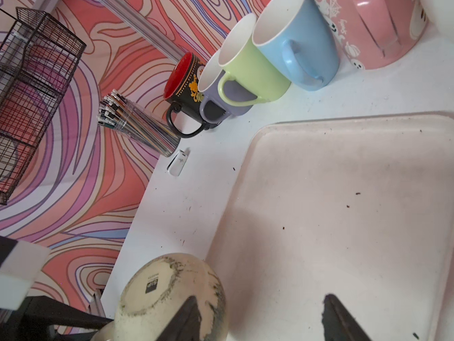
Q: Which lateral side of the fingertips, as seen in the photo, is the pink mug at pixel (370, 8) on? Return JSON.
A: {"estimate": "right"}
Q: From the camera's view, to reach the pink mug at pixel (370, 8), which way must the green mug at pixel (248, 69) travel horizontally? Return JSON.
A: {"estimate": "right"}
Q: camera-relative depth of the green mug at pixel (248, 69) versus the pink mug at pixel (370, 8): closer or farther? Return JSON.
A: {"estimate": "farther"}
